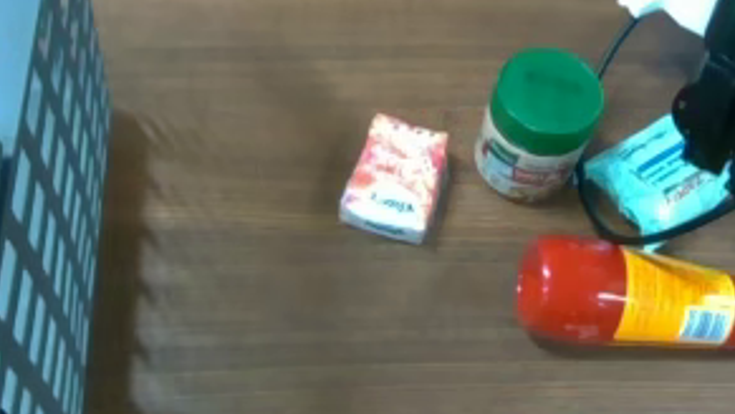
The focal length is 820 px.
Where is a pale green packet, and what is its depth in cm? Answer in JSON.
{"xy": [655, 185], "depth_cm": 53.2}
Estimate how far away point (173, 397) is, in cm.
45.7
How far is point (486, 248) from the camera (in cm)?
52.6
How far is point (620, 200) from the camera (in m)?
0.54
